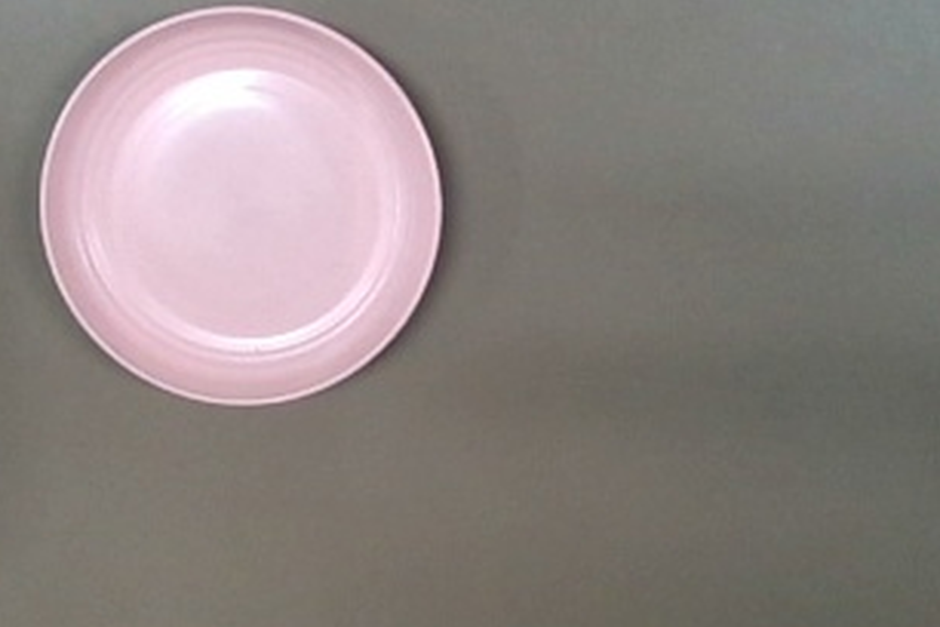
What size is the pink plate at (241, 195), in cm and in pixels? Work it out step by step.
True size ≈ 20.0 cm
Edge pixels: (99, 63), (383, 348)
Apparent size = sqrt((383 - 99)^2 + (348 - 63)^2) = 402 px
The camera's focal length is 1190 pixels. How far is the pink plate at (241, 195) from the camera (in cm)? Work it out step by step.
Distance = focal length * true size / apparent size = 1190 * 20.0 / 402 = 59.2 cm
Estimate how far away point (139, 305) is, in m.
0.615
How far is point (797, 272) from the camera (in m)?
0.597
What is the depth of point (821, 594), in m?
0.627
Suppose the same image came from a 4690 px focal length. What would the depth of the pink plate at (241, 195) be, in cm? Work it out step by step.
Distance = focal length * true size / apparent size = 4690 * 20.0 / 402 = 233.3 cm
